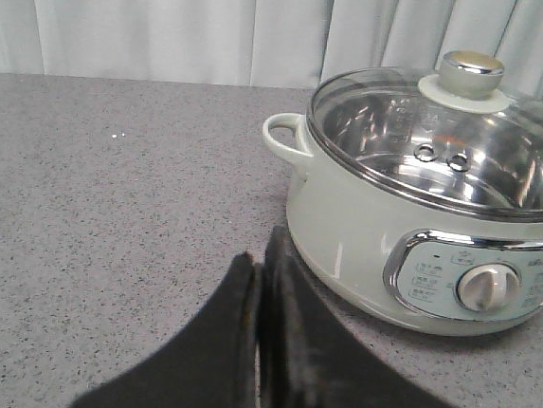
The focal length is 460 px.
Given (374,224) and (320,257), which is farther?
(320,257)

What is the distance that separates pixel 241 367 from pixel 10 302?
360 millimetres

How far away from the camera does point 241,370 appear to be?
0.073 meters

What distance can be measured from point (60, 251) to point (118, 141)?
0.652ft

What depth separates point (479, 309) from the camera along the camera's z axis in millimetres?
319

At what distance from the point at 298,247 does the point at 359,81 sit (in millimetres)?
172

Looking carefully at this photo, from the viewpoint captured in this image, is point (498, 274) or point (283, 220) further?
point (283, 220)

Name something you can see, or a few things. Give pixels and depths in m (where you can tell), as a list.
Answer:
- glass lid [438,134]
- round knob [469,72]: 0.339 m
- pot [352,213]: 0.331 m

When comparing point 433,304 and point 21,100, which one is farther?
point 21,100

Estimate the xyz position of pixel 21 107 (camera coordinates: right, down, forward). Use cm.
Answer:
(-33.5, -12.9, 62.0)

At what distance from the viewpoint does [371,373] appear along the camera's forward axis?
0.069 meters

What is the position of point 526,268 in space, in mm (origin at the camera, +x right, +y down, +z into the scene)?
(166, 41, 309)

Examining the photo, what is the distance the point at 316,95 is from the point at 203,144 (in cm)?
22.7

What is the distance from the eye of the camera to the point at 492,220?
0.966 feet

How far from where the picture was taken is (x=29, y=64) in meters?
0.689

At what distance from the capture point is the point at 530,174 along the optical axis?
1.343 feet

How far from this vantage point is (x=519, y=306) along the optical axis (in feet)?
1.080

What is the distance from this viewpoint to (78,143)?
22.15 inches
